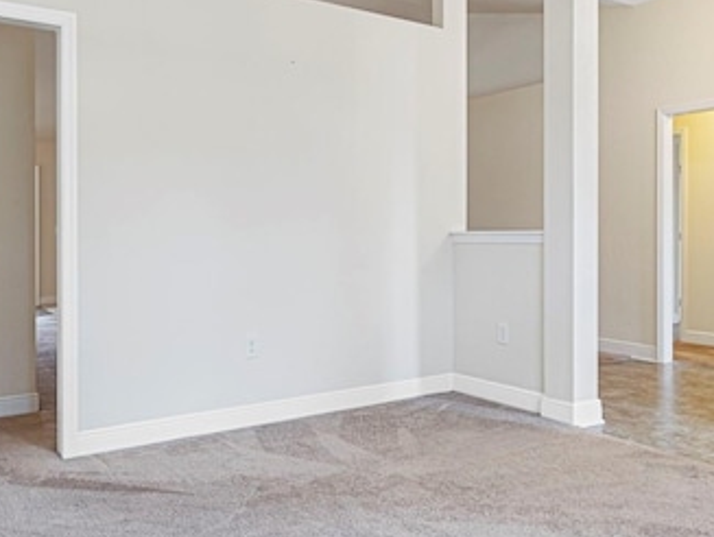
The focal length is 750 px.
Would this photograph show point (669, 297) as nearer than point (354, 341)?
No

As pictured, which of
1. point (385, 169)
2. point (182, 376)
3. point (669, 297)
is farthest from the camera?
point (669, 297)

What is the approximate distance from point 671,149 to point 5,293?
16.5 feet

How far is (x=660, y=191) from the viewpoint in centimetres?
604

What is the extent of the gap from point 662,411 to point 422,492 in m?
2.11

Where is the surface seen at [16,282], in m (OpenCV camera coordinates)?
(-1.99, 0.08, 4.47)

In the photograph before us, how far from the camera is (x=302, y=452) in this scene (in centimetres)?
363

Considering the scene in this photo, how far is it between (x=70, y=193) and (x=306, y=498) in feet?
5.87

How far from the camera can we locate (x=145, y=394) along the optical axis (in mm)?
3813

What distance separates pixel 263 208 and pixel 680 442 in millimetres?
2520

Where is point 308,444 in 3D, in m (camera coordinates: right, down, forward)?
(-0.24, 0.87, 3.77)

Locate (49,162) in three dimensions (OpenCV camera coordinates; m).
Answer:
(-4.86, -1.69, 11.94)

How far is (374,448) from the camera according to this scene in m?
3.68

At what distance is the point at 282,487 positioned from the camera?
123 inches

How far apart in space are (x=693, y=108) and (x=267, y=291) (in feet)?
12.4

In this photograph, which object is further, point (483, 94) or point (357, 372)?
point (483, 94)

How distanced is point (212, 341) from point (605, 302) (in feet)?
13.1

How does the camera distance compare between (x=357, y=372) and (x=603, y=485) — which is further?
(x=357, y=372)

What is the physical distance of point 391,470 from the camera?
334 cm

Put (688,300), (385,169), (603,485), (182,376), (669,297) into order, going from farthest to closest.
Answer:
(688,300) → (669,297) → (385,169) → (182,376) → (603,485)

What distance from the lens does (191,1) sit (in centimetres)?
387

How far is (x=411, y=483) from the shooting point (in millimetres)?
3156

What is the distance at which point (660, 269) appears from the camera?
238 inches
